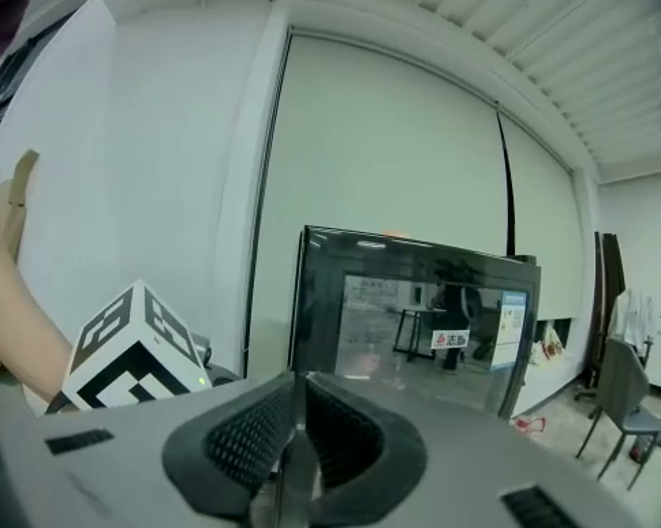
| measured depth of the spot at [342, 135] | 0.95 metres |
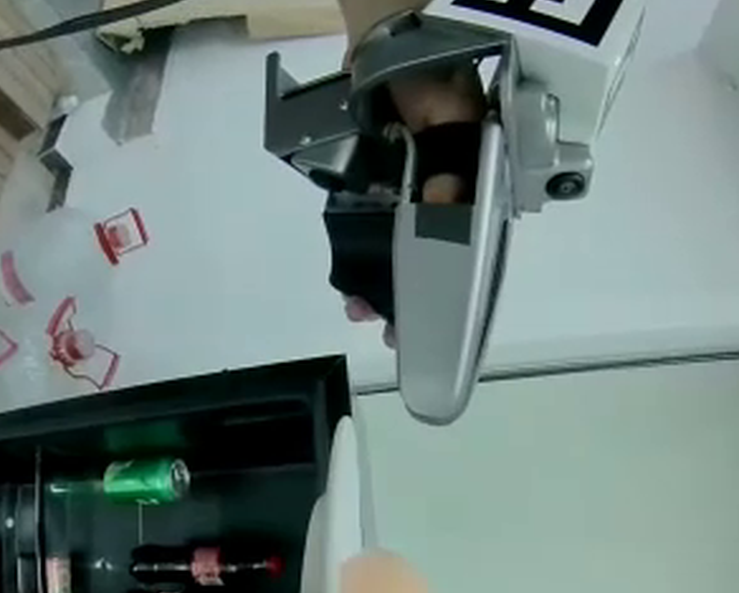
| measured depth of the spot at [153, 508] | 0.49 metres |
